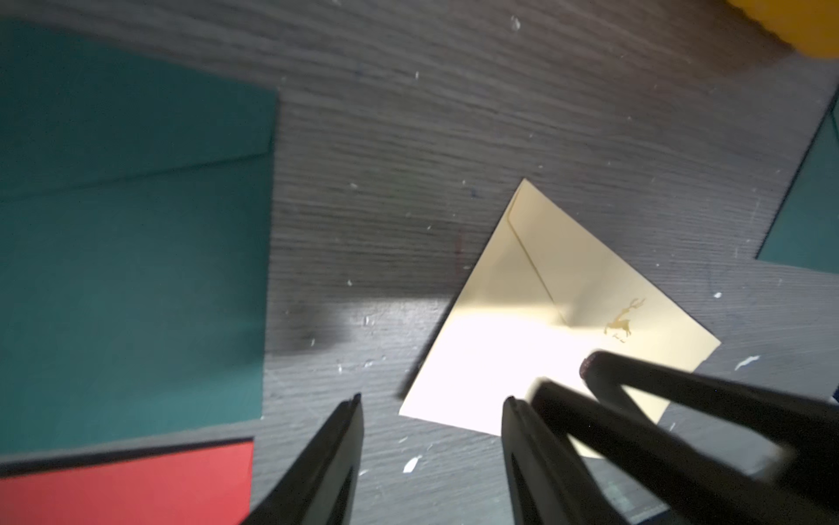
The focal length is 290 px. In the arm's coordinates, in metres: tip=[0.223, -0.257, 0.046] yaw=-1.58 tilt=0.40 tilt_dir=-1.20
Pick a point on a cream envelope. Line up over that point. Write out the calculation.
Cream envelope: pixel (555, 299)
Going straight down, the gripper lands at: (396, 355)
Offset right in the picture ~ 0.082 m
Offset up in the picture ~ 0.011 m
Picture right, in the arm's axes = (cos(yaw), sin(yaw)) = (cos(-1.58), sin(-1.58)) = (-0.009, -1.000)
Picture up, in the arm's axes = (-sin(yaw), cos(yaw)) = (1.000, -0.009)
Move = offset right * picture right + offset up * picture up = 0.082 * (-0.009, -1.000) + 0.011 * (1.000, -0.009) = (0.010, -0.082) m
Goal = tip + move = (0.223, -0.257) + (0.010, -0.082) = (0.233, -0.339) m
Distance to move = sqrt(0.010**2 + (-0.082)**2) = 0.083 m
Lined up to begin with (within 0.02 m)? 0.083 >= 0.02, so no
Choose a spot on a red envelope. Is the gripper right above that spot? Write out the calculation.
Red envelope: pixel (185, 487)
Going straight down, the gripper lands at: (396, 355)
Offset right in the picture ~ -0.082 m
Offset up in the picture ~ -0.033 m
Picture right, in the arm's axes = (cos(yaw), sin(yaw)) = (cos(-1.58), sin(-1.58)) = (-0.009, -1.000)
Picture up, in the arm's axes = (-sin(yaw), cos(yaw)) = (1.000, -0.009)
Move = offset right * picture right + offset up * picture up = -0.082 * (-0.009, -1.000) + (-0.033) * (1.000, -0.009) = (-0.032, 0.082) m
Goal = tip + move = (0.223, -0.257) + (-0.032, 0.082) = (0.191, -0.175) m
Distance to move = sqrt((-0.032)**2 + 0.082**2) = 0.088 m
Lined up (within 0.02 m)? 0.088 >= 0.02, so no
